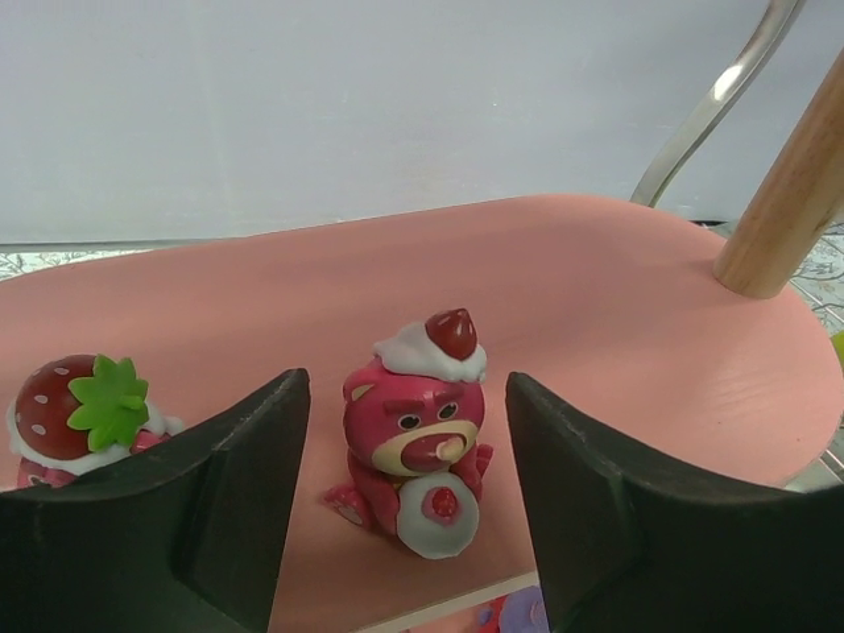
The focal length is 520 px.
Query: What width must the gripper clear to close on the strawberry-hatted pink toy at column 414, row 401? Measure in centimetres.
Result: 3.4 centimetres.
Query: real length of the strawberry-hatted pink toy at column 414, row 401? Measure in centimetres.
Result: 5.9 centimetres.
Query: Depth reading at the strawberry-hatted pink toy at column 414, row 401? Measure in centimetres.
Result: 12.1 centimetres.
